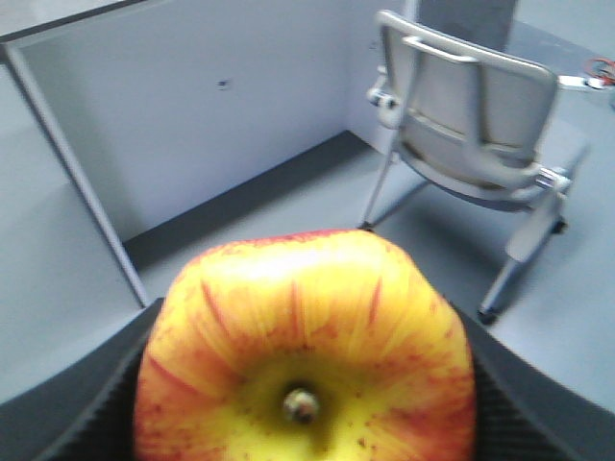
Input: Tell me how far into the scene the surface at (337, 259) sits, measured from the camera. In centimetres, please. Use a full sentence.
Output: Measured from the camera, the surface at (337, 259) is 9.1 centimetres away.
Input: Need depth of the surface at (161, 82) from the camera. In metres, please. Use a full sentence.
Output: From where the picture was taken, the surface at (161, 82) is about 1.506 metres away.
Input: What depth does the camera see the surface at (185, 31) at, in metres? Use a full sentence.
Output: The camera is separated from the surface at (185, 31) by 1.458 metres.
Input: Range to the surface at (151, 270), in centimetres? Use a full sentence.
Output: Relative to the camera, the surface at (151, 270) sits at a depth of 167.6 centimetres.
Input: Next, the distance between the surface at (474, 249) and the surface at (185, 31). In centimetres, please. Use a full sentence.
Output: Measured in 3D, the distance from the surface at (474, 249) to the surface at (185, 31) is 118.6 centimetres.
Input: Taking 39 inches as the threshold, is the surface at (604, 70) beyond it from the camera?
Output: yes
